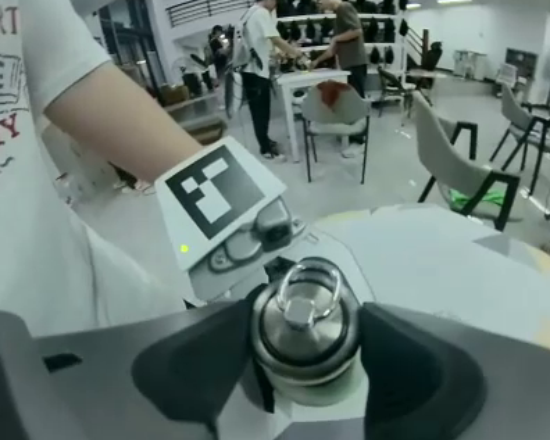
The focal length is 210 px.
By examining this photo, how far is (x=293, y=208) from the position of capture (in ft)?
4.930

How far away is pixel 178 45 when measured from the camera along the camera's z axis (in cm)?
518.9

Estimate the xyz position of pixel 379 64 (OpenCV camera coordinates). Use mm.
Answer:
(1524, -2368, 2388)

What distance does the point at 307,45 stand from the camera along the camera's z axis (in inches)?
88.25

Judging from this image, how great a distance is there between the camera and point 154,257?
1526 millimetres

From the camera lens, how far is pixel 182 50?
5.305m

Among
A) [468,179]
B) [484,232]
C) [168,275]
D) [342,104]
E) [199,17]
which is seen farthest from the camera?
[199,17]

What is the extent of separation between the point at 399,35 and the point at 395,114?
50.08 inches

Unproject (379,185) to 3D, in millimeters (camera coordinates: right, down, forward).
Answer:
(835, -272, 1510)

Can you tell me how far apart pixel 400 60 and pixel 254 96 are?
258.1cm

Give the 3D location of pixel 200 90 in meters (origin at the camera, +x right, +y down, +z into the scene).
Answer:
(-2.199, -3.543, 5.171)

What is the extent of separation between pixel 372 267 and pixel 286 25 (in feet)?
10.051

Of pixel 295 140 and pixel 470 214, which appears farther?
pixel 295 140

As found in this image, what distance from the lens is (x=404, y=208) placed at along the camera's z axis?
304 mm

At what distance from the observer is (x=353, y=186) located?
1.556m

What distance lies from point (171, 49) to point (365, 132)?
290.02 inches

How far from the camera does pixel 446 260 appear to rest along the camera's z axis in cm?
21.8

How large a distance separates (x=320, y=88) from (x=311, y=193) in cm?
78.5

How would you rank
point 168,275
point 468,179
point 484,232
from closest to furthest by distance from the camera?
point 484,232 < point 468,179 < point 168,275

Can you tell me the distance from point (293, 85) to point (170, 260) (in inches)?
65.19

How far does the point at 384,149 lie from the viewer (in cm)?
189.0

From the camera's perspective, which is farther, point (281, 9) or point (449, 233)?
point (281, 9)

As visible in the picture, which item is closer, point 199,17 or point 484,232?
point 484,232
